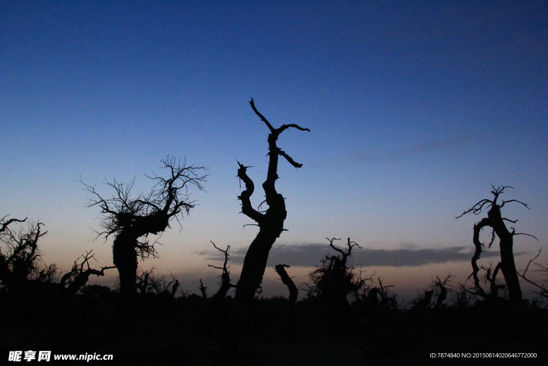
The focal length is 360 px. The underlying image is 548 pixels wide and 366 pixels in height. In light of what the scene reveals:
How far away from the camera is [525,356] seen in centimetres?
1028

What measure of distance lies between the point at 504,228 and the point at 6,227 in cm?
2435

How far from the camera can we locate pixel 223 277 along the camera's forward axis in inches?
748

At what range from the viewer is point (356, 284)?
23375 mm

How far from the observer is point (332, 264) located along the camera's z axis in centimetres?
2334

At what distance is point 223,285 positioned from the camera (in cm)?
1911

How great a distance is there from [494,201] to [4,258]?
24334mm

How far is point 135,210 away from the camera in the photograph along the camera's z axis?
55.4 feet

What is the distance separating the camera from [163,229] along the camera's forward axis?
1719 cm

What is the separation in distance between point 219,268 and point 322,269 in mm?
7914

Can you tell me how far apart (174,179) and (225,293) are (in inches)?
268

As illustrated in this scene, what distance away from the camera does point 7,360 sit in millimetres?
10969

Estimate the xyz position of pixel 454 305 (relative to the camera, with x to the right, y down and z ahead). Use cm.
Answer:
(779, 528, 1575)

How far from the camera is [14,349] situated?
1170 cm

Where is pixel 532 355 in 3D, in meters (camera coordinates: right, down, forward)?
(7.29, 4.85, 10.27)

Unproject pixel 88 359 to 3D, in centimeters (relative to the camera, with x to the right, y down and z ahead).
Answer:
(-511, 485, 1000)
